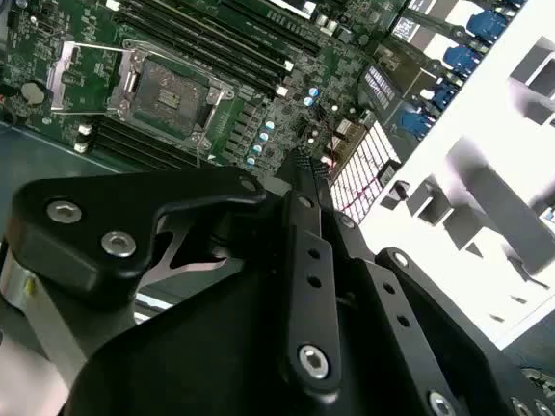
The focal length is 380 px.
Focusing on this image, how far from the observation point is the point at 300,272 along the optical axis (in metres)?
0.08

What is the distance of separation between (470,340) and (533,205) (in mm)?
397

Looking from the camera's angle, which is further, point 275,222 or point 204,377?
point 275,222

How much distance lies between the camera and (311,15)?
0.25 meters

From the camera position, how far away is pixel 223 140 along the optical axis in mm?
362

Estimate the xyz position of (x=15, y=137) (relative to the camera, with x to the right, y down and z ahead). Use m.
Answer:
(-0.243, -0.066, 0.346)

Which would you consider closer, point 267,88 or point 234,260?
point 234,260

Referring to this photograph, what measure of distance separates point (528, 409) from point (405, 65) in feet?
0.71

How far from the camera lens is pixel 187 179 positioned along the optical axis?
10.1cm

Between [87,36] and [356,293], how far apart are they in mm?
328

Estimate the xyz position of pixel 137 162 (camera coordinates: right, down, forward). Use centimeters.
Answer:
(-13.9, -4.5, 37.5)

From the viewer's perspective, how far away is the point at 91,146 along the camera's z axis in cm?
35.9

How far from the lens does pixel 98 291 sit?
68 millimetres

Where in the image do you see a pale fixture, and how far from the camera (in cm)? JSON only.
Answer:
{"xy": [505, 202], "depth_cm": 34.7}

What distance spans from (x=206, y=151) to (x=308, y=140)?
0.10 metres

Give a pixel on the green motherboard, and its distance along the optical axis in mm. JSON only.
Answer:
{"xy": [272, 116], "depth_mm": 348}

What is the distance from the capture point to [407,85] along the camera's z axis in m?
0.23

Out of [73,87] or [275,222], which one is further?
[73,87]

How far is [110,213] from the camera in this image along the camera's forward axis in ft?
0.26
